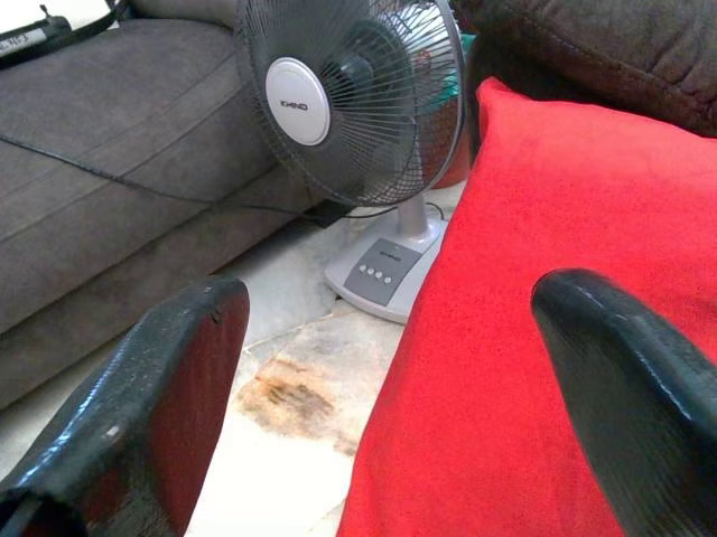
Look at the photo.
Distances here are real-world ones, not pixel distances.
Tell me the distance between the spot at pixel (18, 222) and the spot at pixel (328, 500).
20.6 inches.
What distance is there between the spot at pixel (674, 352) and the spot at pixel (230, 471)?
26.4 inches.
What distance is the spot at pixel (18, 222) from the camera at?
22.1 inches.
Find the distance between the spot at pixel (459, 329) and the spot at pixel (225, 36).
23.5 inches.
Which is farther away in this picture, the spot at pixel (225, 36) or the spot at pixel (328, 500)?
The spot at pixel (225, 36).
Is the spot at pixel (459, 329) farther from the camera than the spot at pixel (230, 471), or is it the other way around?
The spot at pixel (230, 471).
Estimate depth: the spot at pixel (674, 352).
2.6 inches.
What depth does the camera see the spot at pixel (169, 100) at?
24.8 inches.
